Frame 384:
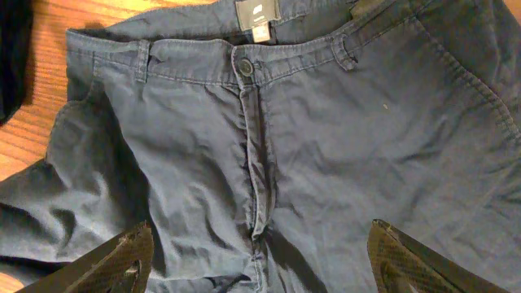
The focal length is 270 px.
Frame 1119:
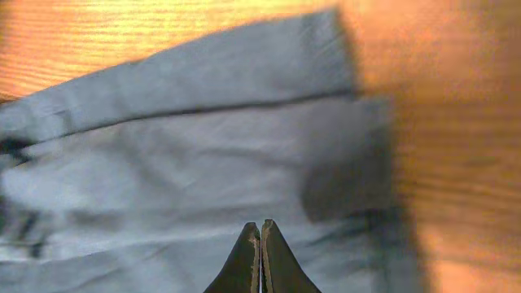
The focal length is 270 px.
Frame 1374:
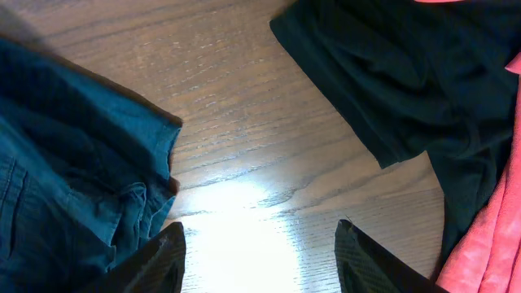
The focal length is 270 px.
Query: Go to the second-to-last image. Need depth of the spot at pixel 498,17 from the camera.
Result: around 132 mm
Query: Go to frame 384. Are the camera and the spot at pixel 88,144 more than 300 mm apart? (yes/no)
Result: no
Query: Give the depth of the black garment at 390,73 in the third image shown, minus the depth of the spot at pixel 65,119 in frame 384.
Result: -52 mm
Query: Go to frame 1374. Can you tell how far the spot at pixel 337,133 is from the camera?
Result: around 230 mm
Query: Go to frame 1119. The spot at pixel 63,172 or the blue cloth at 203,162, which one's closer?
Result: the blue cloth at 203,162
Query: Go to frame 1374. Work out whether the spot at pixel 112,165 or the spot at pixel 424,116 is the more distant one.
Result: the spot at pixel 112,165
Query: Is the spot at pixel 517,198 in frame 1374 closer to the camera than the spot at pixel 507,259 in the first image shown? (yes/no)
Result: yes
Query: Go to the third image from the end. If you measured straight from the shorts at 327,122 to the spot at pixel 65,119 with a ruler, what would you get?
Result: around 250 mm
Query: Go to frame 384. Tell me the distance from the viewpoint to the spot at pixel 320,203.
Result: around 262 mm
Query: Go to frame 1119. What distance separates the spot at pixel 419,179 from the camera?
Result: around 136 mm
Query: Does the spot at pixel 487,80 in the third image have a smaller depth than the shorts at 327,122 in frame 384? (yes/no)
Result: yes
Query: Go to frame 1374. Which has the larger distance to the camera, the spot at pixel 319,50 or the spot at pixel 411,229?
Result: the spot at pixel 411,229
